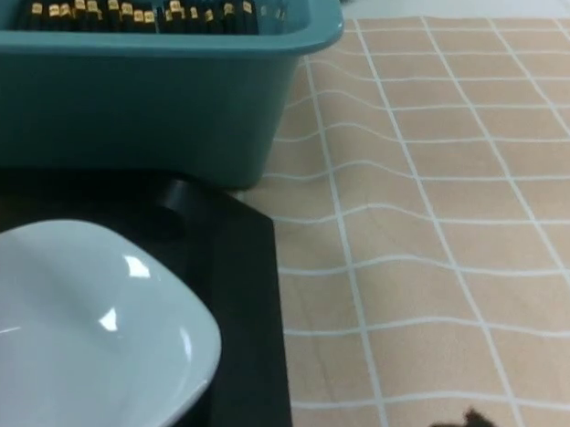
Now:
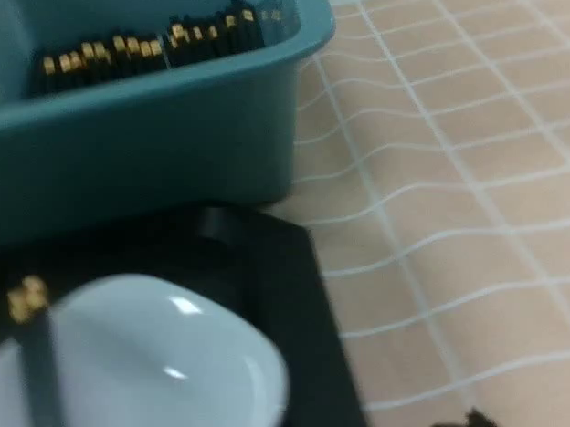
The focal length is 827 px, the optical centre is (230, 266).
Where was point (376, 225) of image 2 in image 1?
[332, 234]
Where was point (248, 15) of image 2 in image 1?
[247, 7]
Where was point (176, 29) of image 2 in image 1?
[173, 4]
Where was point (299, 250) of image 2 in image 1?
[262, 239]
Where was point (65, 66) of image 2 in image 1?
[53, 11]
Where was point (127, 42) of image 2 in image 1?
[121, 5]
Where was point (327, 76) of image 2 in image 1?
[314, 82]
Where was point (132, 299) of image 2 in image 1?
[84, 246]
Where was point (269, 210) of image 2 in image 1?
[236, 196]
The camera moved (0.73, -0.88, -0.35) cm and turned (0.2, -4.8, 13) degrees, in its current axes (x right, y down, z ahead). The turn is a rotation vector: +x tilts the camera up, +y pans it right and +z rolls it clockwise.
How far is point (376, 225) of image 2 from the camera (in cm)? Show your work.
Same point in image 1: (332, 234)
Lens distortion: small
Corrected for the turn = (332, 234) rotated by (-0.2, 4.8, -13) degrees = (393, 206)
Disparity in y = 206 - 225 = -19 px
Pixels from centre = 206 - 266 = -60 px
Depth = (focal length * move down - pixels from centre * move ahead) / disparity = (827 * (-0.88) - (-60) * (-0.35)) / (-19) = (-727.76 - 21) / (-19) = -748.76 / (-19) = 39.4 cm
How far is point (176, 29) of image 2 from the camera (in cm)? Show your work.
Same point in image 1: (173, 4)
Lens distortion: small
Corrected for the turn = (173, 4) rotated by (-0.2, 4.8, -13) degrees = (185, 20)
Disparity in x = 185 - 176 = 9 px, too small to triangulate
Depth by eye ~ 58.9 cm
